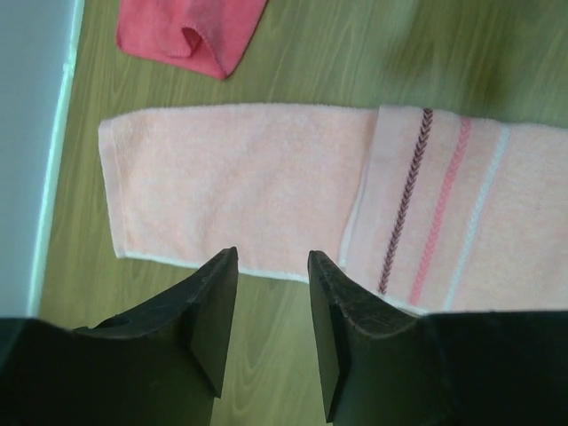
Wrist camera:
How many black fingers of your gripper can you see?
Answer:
I can see two black fingers.
For this image, determine the depth of the long salmon-pink cloth towel at (266, 194). Report lengths in centimetres. Leave out the unit.
Answer:
34.9
Give me the depth of the surface at (545, 124). Report lengths in centimetres. Leave out the unit.
Answer:
27.5
Please report the distance between the lens and the surface at (491, 232). Report lengths in centimetres. Leave out the unit.
Answer:
28.8
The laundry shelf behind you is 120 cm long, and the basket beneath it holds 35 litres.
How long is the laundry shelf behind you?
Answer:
The laundry shelf is 120 cm long.
Looking at this photo, what's the depth of the surface at (43, 191) (centimetres)? Leave out the unit.
Answer:
44.3
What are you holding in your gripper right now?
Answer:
I'm not holding anything; my gripper is open and empty.
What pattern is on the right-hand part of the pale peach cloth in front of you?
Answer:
Dark, pink and light blue stripes
